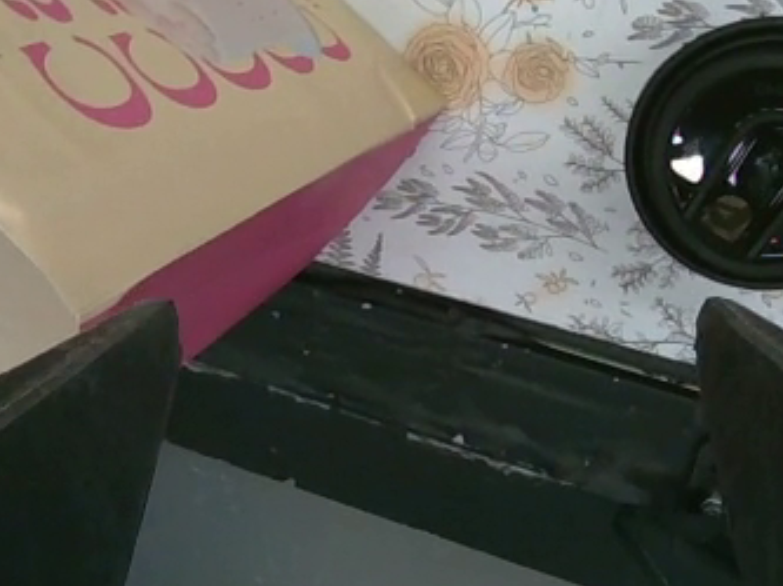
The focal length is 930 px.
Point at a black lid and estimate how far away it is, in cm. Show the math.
Pixel: (774, 151)
Endpoints: (773, 20), (773, 288)
Size in the image = 288 - 20 = 268 px
Actual size ≈ 8.3 cm
Distance from the camera = focal length × actual size / size in the image = 930 × 8.3 / 268 = 28.8 cm
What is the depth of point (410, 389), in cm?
46.7
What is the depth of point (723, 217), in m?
0.293
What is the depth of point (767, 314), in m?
0.403
